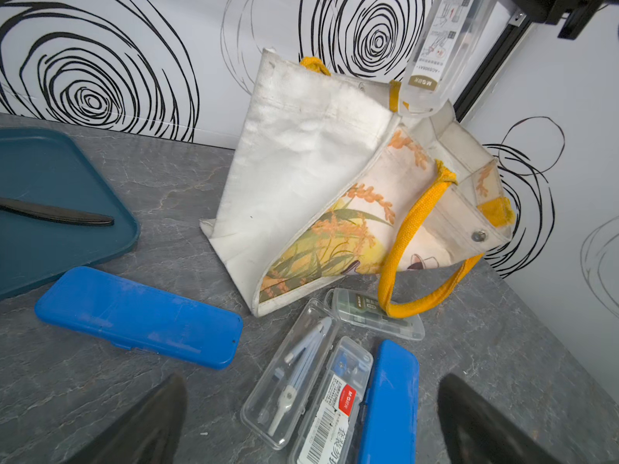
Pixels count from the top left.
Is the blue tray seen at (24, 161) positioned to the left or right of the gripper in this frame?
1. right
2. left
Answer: 2
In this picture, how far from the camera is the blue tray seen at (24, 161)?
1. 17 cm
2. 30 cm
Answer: 2
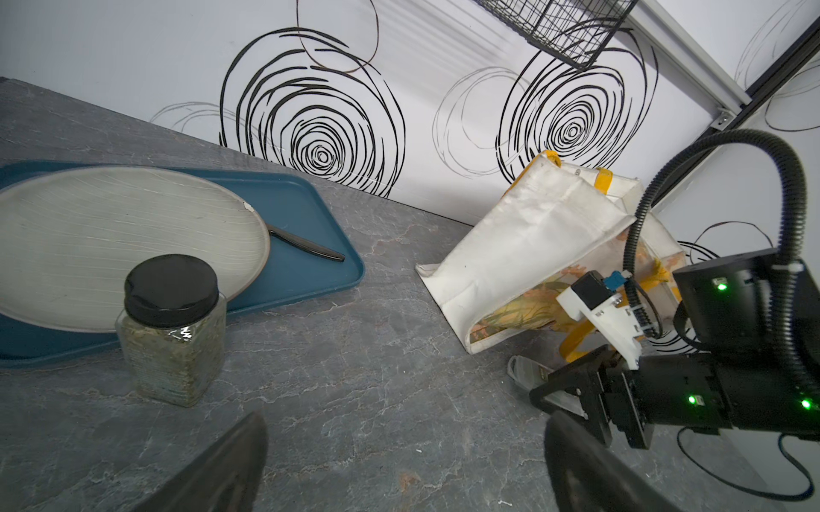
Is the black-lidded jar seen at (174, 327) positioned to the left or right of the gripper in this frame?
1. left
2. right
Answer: 1
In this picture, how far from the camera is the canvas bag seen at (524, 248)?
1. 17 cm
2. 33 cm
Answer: 2
